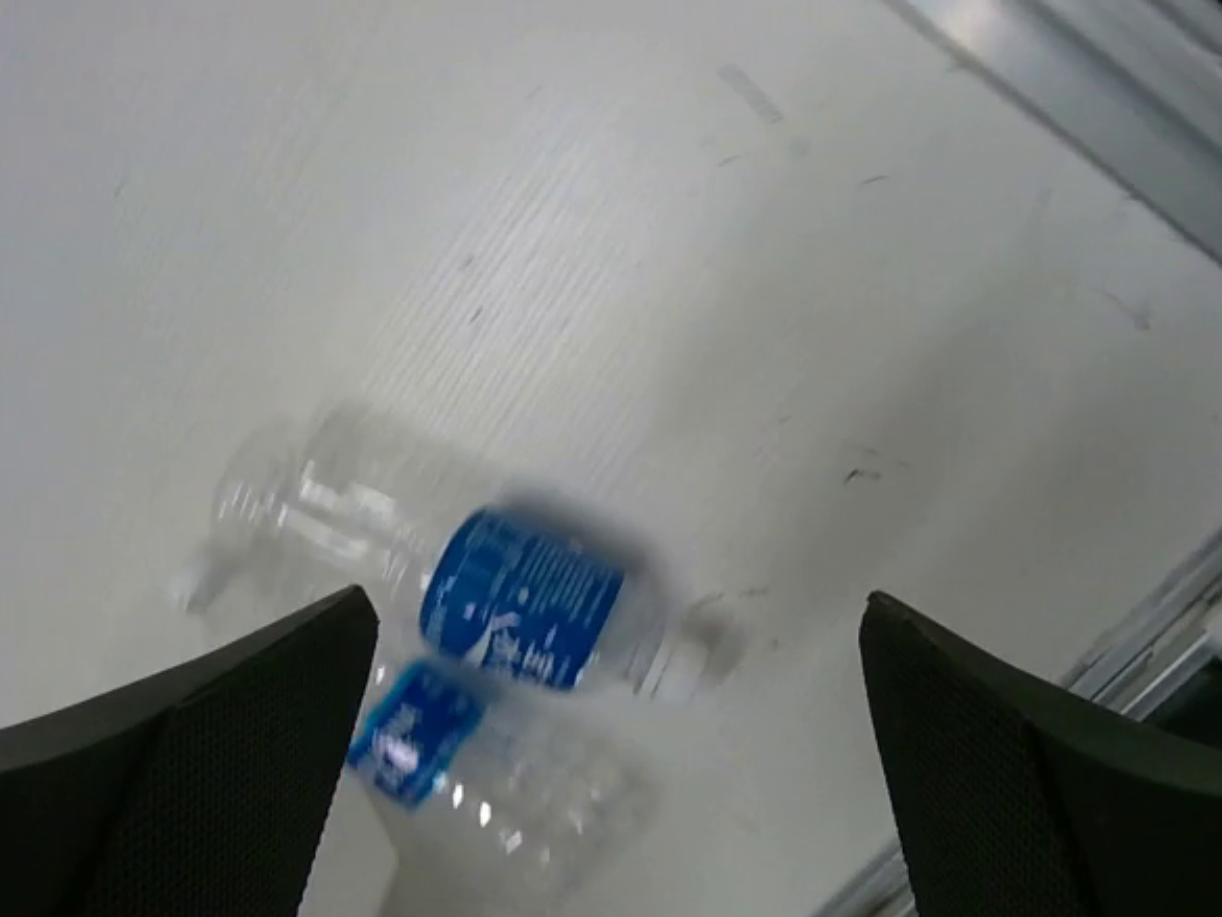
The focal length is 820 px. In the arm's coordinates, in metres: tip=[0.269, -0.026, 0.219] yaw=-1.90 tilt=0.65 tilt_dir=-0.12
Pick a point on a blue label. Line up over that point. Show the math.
Blue label: pixel (517, 604)
Going straight down, the gripper lands at: (711, 433)
Offset right in the image ≈ -0.068 m
Offset up in the image ≈ -0.059 m
Image right, in the arm's axes = (cos(yaw), sin(yaw)) = (cos(-1.90), sin(-1.90)) = (-0.323, -0.946)
Image up, in the arm's axes = (-sin(yaw), cos(yaw)) = (0.946, -0.323)
Move = offset right × image right + offset up × image up = -0.068 × (-0.323, -0.946) + (-0.059) × (0.946, -0.323) = (-0.034, 0.083) m
New position = tip + move = (0.269, -0.026) + (-0.034, 0.083) = (0.235, 0.057) m
Distance to move = √((-0.034)² + 0.083²) = 0.090 m
Lined up already (within 0.02 m)? 0.090 ≥ 0.02, so no
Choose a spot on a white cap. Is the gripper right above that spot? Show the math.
White cap: pixel (675, 677)
Going straight down, the gripper lands at: (711, 433)
Offset right in the image ≈ -0.013 m
Offset up in the image ≈ -0.114 m
Image right, in the arm's axes = (cos(yaw), sin(yaw)) = (cos(-1.90), sin(-1.90)) = (-0.323, -0.946)
Image up, in the arm's axes = (-sin(yaw), cos(yaw)) = (0.946, -0.323)
Move = offset right × image right + offset up × image up = -0.013 × (-0.323, -0.946) + (-0.114) × (0.946, -0.323) = (-0.104, 0.049) m
New position = tip + move = (0.269, -0.026) + (-0.104, 0.049) = (0.165, 0.023) m
Distance to move = √((-0.104)² + 0.049²) = 0.115 m
Lined up (within 0.02 m)? 0.115 ≥ 0.02, so no
